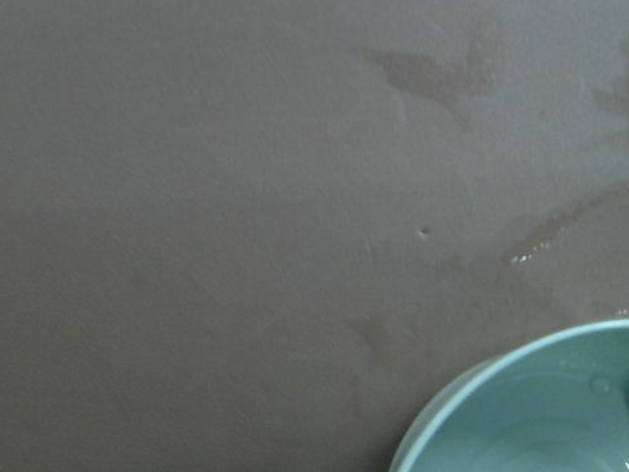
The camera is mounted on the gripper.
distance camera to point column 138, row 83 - 17.4 centimeters
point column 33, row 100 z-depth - 17.1 centimeters
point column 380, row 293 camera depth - 17.4 centimeters
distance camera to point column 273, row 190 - 17.4 centimeters
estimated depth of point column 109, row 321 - 16.8 centimeters
